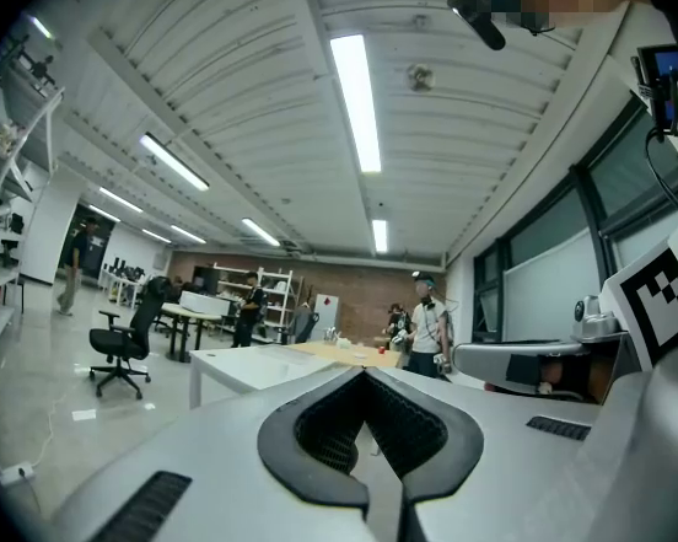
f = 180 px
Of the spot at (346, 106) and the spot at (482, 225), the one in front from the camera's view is the spot at (346, 106).
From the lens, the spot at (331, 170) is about 2.25 m away.
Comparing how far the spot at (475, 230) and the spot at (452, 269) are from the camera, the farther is the spot at (452, 269).
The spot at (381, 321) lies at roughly 4.37 m from the camera.
